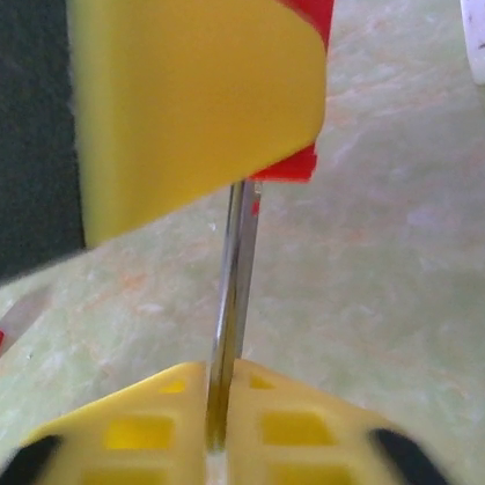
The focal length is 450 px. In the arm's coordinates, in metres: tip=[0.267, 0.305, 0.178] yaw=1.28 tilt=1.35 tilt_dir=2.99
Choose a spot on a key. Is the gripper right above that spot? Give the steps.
Key: pixel (235, 278)
Where the gripper would land: below the picture
Gap right in the picture ≈ 0.016 m
Gap up in the picture ≈ 0.010 m
Picture right, in the arm's axes = (cos(yaw), sin(yaw)) = (cos(1.28), sin(1.28)) = (0.287, 0.958)
Picture up, in the arm's axes = (-sin(yaw), cos(yaw)) = (-0.958, 0.287)
Move = gap right × picture right + gap up × picture up = 0.016 × (0.287, 0.958) + 0.010 × (-0.958, 0.287) = (-0.005, 0.018) m
Target = tip + move = (0.267, 0.305) + (-0.005, 0.018) = (0.262, 0.323) m
Distance to move = √((-0.005)² + 0.018²) = 0.019 m
Lined up (within 0.02 m)? 0.019 < 0.02, so yes
